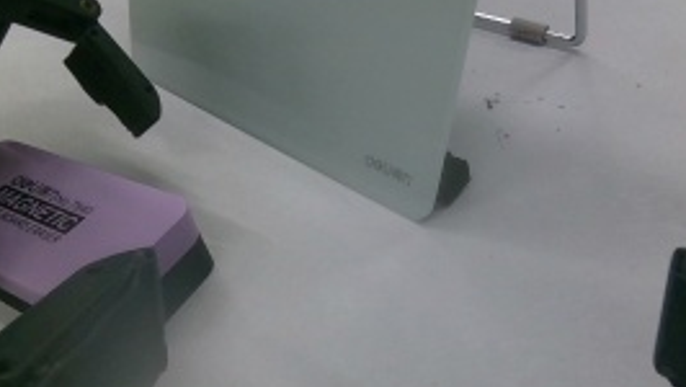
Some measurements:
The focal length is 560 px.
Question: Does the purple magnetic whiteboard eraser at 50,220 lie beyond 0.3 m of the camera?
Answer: No.

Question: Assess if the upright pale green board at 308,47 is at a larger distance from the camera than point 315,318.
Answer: Yes.

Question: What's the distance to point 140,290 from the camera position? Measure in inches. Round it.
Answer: 3

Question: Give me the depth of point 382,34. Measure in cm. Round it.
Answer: 19

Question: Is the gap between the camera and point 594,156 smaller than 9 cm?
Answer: No.

